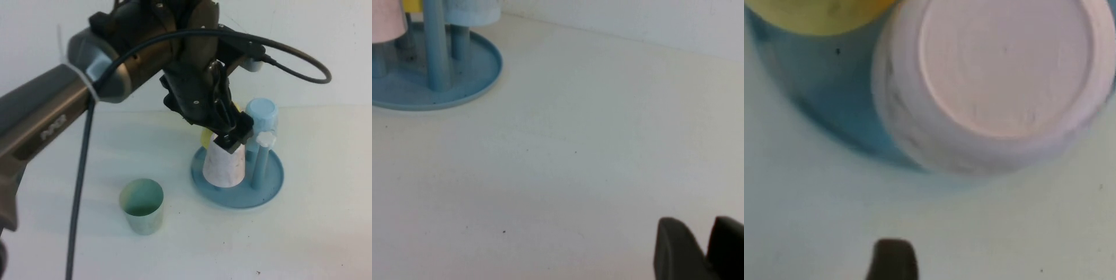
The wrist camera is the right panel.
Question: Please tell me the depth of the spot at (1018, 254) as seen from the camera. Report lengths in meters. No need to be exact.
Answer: 0.33 m

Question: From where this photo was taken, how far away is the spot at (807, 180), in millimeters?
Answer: 327 mm

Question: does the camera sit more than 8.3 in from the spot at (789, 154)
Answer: yes

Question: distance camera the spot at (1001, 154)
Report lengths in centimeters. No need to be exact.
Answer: 19 cm

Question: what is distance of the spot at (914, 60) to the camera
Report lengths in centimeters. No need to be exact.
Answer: 19 cm

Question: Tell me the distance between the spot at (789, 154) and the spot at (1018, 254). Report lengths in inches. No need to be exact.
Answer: 5 in

